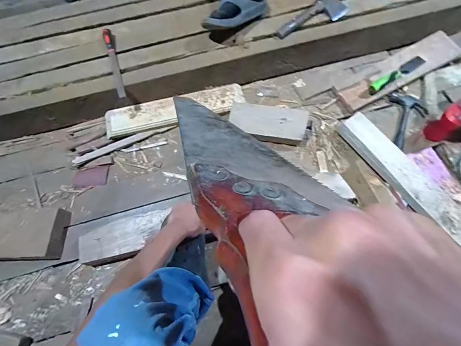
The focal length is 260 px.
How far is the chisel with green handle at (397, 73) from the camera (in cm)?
89.0
